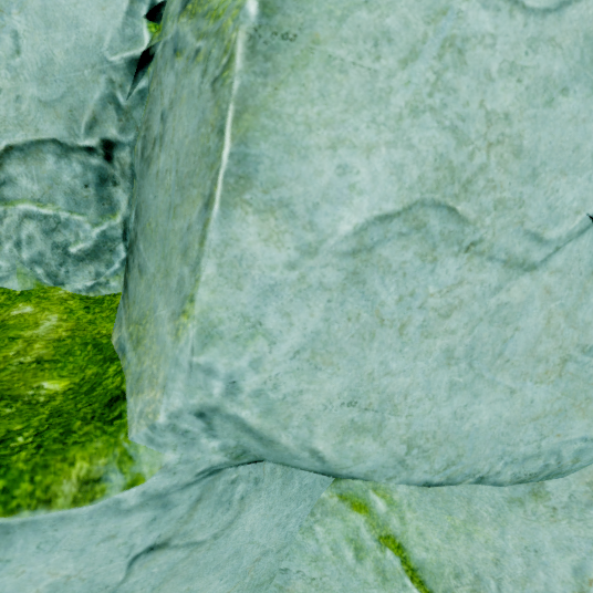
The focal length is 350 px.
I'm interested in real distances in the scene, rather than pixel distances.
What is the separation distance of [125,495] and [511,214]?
82cm

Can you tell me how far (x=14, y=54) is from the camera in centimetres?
78

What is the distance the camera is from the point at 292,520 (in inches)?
38.4

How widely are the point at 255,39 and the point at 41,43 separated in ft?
2.00

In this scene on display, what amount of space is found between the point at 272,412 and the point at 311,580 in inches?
29.3

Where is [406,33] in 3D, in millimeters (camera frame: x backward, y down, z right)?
(-513, -380, 159)

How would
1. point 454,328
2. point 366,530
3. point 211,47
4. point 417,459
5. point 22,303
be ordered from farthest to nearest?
1. point 366,530
2. point 22,303
3. point 417,459
4. point 454,328
5. point 211,47

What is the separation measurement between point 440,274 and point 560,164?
272 mm

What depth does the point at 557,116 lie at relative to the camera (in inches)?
22.9

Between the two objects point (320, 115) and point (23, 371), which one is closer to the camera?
point (320, 115)

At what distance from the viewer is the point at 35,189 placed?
0.87 meters

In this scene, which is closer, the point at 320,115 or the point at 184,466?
the point at 320,115

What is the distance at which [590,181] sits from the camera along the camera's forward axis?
2.05ft

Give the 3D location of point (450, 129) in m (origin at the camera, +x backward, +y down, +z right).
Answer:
(-0.54, -0.25, 0.24)

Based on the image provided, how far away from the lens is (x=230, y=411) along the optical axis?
57 cm

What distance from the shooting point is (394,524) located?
1.00m

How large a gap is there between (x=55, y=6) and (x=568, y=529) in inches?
67.2

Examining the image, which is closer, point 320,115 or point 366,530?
point 320,115

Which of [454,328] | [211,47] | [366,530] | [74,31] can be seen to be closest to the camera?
[211,47]

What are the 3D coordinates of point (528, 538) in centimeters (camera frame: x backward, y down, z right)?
(-91, 62, 59)

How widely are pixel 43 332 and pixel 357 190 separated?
2.53 ft

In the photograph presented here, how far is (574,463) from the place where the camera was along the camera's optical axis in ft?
2.69

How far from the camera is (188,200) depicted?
58 centimetres
